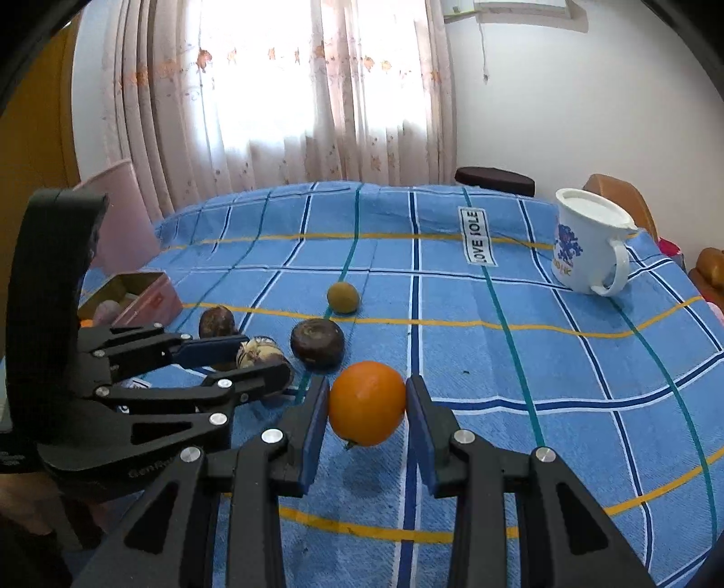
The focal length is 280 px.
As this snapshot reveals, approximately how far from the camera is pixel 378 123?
1.43 m

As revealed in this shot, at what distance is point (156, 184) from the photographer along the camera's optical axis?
0.76 metres

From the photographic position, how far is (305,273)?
29.8 cm

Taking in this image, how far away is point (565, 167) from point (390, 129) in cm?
141.0

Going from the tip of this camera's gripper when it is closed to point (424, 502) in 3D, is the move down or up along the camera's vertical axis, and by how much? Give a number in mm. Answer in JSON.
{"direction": "down", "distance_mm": 58}

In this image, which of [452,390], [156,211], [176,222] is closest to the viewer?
[452,390]

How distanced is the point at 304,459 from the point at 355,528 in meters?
0.07

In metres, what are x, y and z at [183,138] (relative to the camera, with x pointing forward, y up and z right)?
(0.744, 0.669, -0.702)

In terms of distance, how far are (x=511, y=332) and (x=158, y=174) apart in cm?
118.6

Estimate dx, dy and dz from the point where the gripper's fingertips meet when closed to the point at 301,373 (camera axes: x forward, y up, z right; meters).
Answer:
(0.060, -0.007, -0.046)

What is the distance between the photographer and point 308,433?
80 mm

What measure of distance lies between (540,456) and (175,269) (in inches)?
18.32

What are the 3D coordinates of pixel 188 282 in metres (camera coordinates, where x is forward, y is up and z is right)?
(0.315, 0.039, -0.236)

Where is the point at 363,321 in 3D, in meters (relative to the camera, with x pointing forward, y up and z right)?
(0.229, -0.008, -0.001)

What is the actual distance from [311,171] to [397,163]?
68.5cm

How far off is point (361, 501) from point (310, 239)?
322 millimetres

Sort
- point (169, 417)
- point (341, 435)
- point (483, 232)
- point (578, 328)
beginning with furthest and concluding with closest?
point (483, 232) → point (578, 328) → point (341, 435) → point (169, 417)

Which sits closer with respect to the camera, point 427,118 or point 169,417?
point 169,417

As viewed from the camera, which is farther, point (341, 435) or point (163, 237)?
point (163, 237)

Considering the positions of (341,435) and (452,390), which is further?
(452,390)

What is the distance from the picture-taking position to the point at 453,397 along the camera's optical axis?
159 mm

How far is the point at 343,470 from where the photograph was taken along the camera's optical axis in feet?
0.43

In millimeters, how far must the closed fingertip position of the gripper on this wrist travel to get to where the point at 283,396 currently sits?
74

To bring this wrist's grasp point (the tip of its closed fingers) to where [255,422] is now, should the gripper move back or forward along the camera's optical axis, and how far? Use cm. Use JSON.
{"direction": "forward", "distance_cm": 2.8}

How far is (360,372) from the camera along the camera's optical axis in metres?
0.12

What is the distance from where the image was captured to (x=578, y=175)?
1.49 meters

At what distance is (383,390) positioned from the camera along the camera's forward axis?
4.33 inches
